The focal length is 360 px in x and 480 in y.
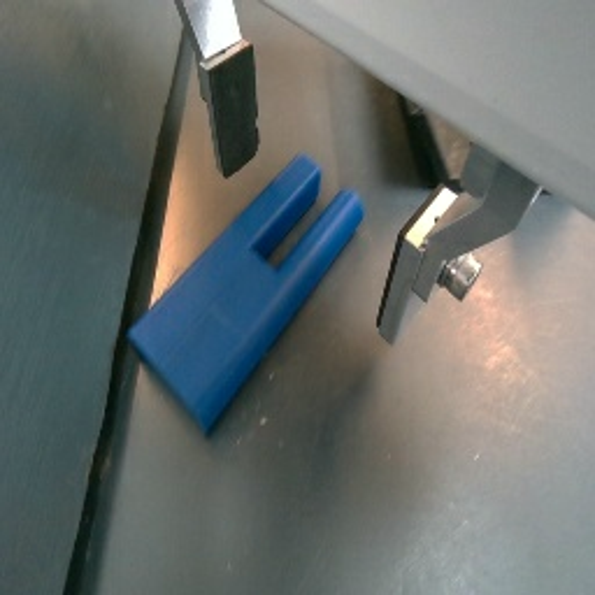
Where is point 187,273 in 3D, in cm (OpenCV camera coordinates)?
(-4.0, -0.7, 14.0)

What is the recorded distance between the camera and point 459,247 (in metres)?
0.103

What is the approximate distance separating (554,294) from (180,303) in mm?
164

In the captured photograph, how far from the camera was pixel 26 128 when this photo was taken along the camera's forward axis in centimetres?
13.0

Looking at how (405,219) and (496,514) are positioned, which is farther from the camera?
(405,219)

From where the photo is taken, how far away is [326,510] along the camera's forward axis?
12.0 cm

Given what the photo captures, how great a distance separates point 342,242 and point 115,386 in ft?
0.332

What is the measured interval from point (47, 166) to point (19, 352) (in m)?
0.055

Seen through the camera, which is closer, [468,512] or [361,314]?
[468,512]

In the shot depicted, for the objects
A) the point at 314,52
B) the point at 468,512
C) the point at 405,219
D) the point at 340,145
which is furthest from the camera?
the point at 314,52

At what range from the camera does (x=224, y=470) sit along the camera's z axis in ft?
0.405

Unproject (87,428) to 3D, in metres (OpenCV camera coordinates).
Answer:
(-0.064, 0.031, 0.114)

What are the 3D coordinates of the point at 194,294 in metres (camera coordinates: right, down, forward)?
(-0.036, -0.001, 0.136)

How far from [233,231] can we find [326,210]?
41 mm

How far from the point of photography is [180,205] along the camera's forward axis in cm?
17.6

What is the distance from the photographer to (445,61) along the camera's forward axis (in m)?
0.061

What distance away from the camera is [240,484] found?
0.122 m

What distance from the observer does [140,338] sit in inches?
5.01

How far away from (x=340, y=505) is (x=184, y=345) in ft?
0.219

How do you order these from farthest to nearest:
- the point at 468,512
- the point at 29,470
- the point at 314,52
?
the point at 314,52, the point at 468,512, the point at 29,470

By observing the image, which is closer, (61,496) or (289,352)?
(61,496)

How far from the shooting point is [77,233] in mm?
132

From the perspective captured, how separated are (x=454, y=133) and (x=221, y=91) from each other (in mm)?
132
